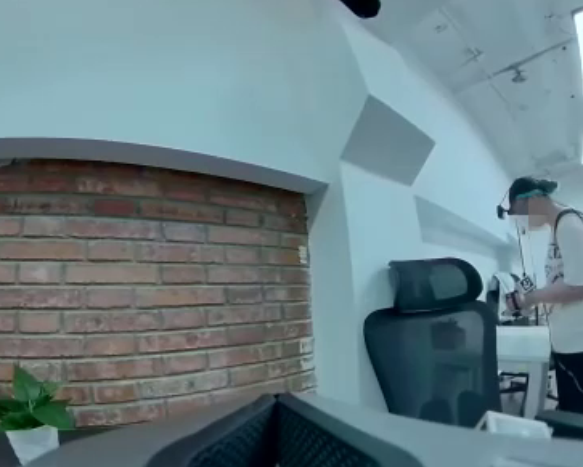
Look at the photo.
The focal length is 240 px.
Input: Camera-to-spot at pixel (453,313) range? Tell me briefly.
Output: I'd estimate 25.6 in.
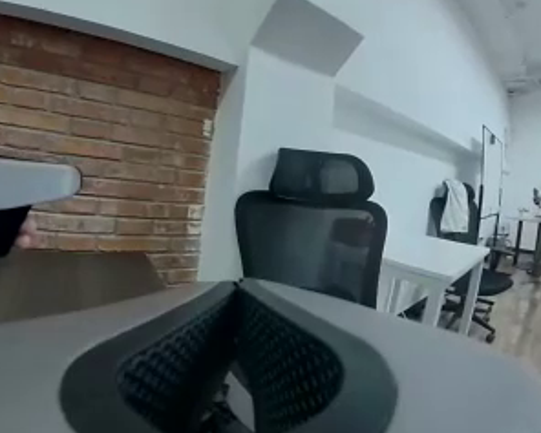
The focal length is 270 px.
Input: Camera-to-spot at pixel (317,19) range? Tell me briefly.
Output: I'd estimate 28.4 in.
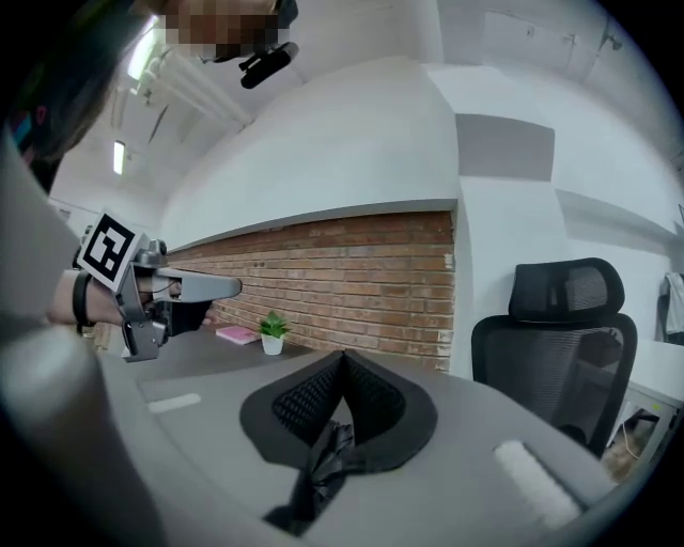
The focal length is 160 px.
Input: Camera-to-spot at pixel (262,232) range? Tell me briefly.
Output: I'd estimate 39.3 in.
